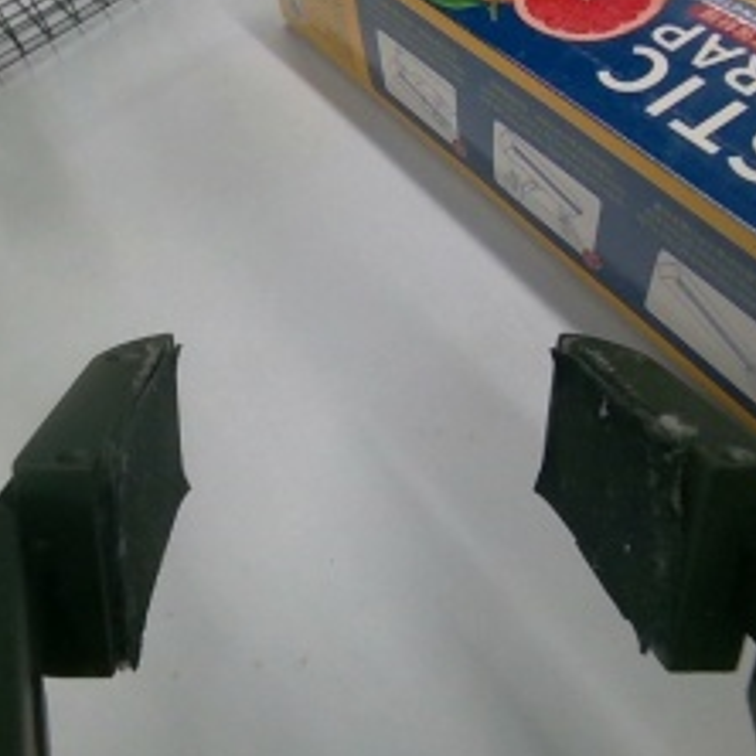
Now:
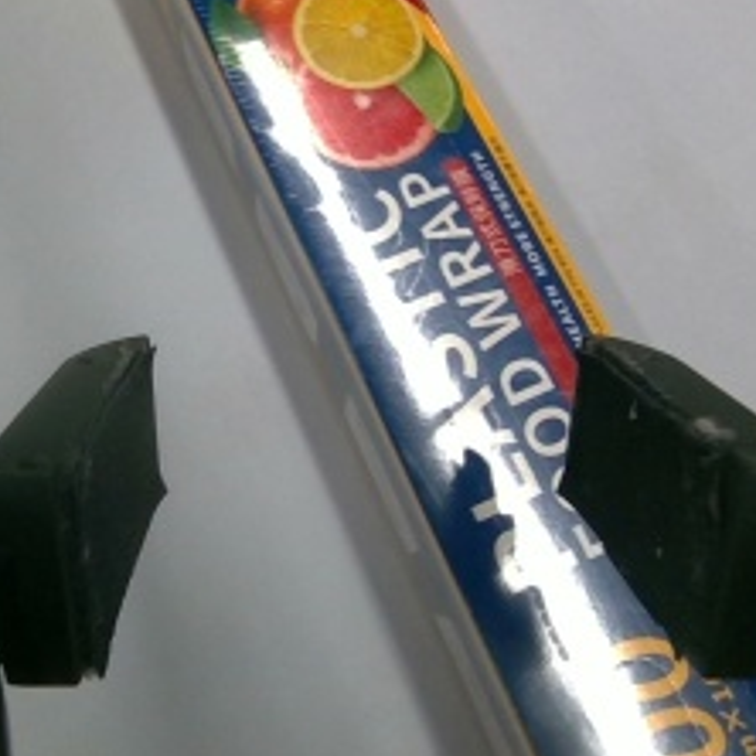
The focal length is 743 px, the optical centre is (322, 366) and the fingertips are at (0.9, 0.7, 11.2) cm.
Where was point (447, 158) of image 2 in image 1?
[690, 6]
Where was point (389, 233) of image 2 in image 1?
[661, 74]
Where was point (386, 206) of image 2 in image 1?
[647, 56]
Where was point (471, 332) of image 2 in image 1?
out of view
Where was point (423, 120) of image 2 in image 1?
out of view
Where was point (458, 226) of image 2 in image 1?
[728, 49]
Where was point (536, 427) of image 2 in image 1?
out of view
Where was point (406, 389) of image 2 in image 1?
[750, 183]
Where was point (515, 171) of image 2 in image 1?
out of view
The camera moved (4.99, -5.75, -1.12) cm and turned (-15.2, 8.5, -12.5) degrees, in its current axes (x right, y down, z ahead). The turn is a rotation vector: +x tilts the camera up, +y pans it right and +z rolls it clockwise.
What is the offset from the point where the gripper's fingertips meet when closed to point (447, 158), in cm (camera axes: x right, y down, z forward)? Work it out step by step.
Same point in image 1: (690, 6)
Lens distortion: small
Corrected for the turn = (690, 6) rotated by (15.2, -8.5, 12.5) degrees = (704, -146)
Shift in y = -146 - 158 = -304 px
Pixels from centre = -146 - 366 = -512 px
Depth = (focal length * move down - pixels from centre * move ahead) / shift = (743 * (-5.75) - (-512) * (-1.12)) / (-304) = (-4272.25 - 573.44) / (-304) = -4845.69 / (-304) = 15.9 cm
Right of the camera = (x - centre x) * depth / focal length = (447 - 322) * 15.9 / 743 = 2.7 cm
Down from the camera = (y - centre y) * depth / focal length = (158 - 366) * 15.9 / 743 = -4.5 cm
From the fingertips = (right, down, depth) - fingertips = (2.7, -4.5, 15.9) - (0.9, 0.7, 11.2) = (1.8, -5.2, 4.7) cm
Between the fingers? no
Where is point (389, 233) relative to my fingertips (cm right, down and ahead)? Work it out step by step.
Same point in image 1: (661, 74)
Lens distortion: small
Corrected for the turn = (661, 74) rotated by (15.2, -8.5, 12.5) degrees = (651, -75)
Shift in y = -75 - 233 = -308 px
Pixels from centre = -75 - 366 = -441 px
Depth = (focal length * move down - pixels from centre * move ahead) / shift = (743 * (-5.75) - (-441) * (-1.12)) / (-308) = (-4272.25 - 493.92) / (-308) = -4766.17 / (-308) = 15.5 cm
Right of the camera = (x - centre x) * depth / focal length = (389 - 322) * 15.5 / 743 = 1.4 cm
Down from the camera = (y - centre y) * depth / focal length = (233 - 366) * 15.5 / 743 = -2.8 cm
From the fingertips = (right, down, depth) - fingertips = (1.4, -2.8, 15.5) - (0.9, 0.7, 11.2) = (0.5, -3.5, 4.3) cm
Between the fingers? no
